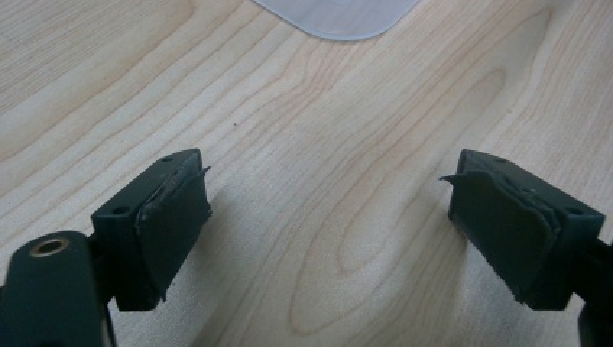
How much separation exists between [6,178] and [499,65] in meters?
0.189

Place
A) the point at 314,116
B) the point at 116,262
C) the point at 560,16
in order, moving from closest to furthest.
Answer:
the point at 116,262 → the point at 314,116 → the point at 560,16

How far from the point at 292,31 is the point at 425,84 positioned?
61 millimetres

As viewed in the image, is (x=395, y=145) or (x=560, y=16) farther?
(x=560, y=16)

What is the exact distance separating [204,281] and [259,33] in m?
0.102

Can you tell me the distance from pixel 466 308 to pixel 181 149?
10.5 cm

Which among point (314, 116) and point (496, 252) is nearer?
point (496, 252)

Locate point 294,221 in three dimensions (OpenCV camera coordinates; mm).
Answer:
(-4, 15, 101)

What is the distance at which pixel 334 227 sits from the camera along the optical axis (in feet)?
0.328

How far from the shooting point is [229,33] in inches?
5.29

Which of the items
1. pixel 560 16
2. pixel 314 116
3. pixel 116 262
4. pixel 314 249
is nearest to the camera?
pixel 116 262

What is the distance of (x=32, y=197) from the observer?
103 mm

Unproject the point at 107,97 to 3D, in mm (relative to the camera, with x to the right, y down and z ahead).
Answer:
(-77, -29, 120)

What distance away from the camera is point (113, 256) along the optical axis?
0.061m

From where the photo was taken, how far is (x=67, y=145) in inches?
4.38

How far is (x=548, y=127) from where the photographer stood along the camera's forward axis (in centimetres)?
11.6

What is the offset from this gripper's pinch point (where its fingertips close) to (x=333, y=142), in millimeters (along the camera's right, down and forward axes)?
(0, -13, 1)

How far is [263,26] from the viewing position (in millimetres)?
136

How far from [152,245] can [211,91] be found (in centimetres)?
7.4

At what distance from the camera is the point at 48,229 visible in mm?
99

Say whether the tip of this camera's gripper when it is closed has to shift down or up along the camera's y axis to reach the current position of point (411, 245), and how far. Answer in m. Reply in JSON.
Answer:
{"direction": "down", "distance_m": 0.020}

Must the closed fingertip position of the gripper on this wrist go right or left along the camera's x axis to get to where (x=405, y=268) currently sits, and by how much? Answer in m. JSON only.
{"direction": "right", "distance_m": 0.020}

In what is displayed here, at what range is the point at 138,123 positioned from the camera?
115 millimetres

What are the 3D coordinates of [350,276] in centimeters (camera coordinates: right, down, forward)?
(1.3, 3.1, 9.4)

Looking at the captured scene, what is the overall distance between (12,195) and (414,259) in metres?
0.132

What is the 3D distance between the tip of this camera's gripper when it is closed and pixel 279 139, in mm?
24
